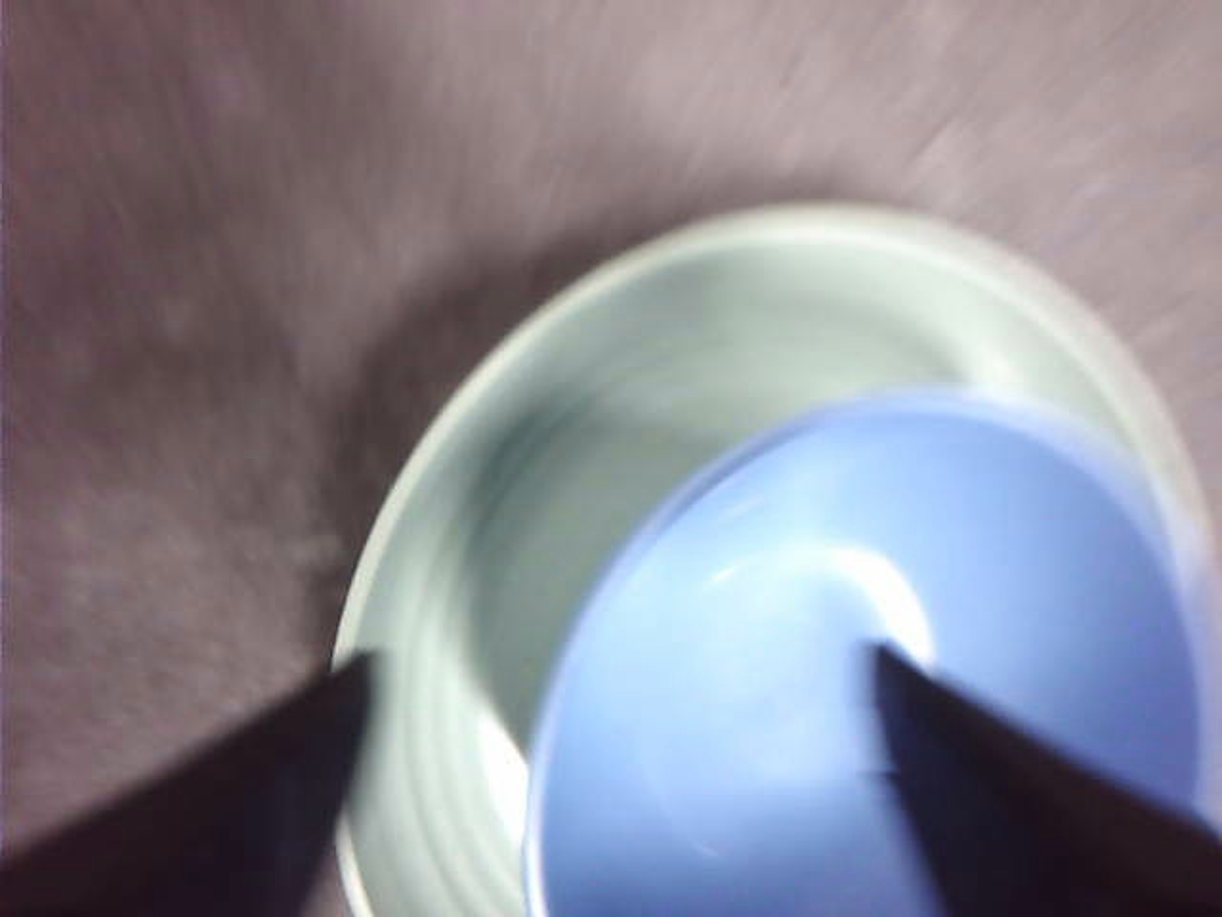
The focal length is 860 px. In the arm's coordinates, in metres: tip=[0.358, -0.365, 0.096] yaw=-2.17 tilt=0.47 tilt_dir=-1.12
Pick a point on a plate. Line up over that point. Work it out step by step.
Plate: at (739, 323)
Spot straight below the gripper: (559, 613)
Offset right in the image ~ 0.036 m
Offset up in the image ~ 0.060 m
Image right, in the arm's axes = (cos(yaw), sin(yaw)) = (cos(-2.17), sin(-2.17)) = (-0.564, -0.826)
Image up, in the arm's axes = (-sin(yaw), cos(yaw)) = (0.826, -0.564)
Move = offset right * image right + offset up * image up = 0.036 * (-0.564, -0.826) + 0.060 * (0.826, -0.564) = (0.029, -0.064) m
Target = tip + move = (0.358, -0.365) + (0.029, -0.064) = (0.387, -0.429) m
Distance to move = sqrt(0.029**2 + (-0.064)**2) = 0.070 m
Lined up before the move (within 0.02 m)? 0.070 >= 0.02, so no
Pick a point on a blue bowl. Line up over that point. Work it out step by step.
Blue bowl: at (969, 533)
Spot straight below the gripper: (559, 613)
Offset right in the image ~ 0.084 m
Offset up in the image ~ 0.016 m
Image right, in the arm's axes = (cos(yaw), sin(yaw)) = (cos(-2.17), sin(-2.17)) = (-0.564, -0.826)
Image up, in the arm's axes = (-sin(yaw), cos(yaw)) = (0.826, -0.564)
Move = offset right * image right + offset up * image up = 0.084 * (-0.564, -0.826) + 0.016 * (0.826, -0.564) = (-0.034, -0.078) m
Target = tip + move = (0.358, -0.365) + (-0.034, -0.078) = (0.324, -0.443) m
Distance to move = sqrt((-0.034)**2 + (-0.078)**2) = 0.085 m
Lined up before the move (within 0.02 m)? 0.085 >= 0.02, so no
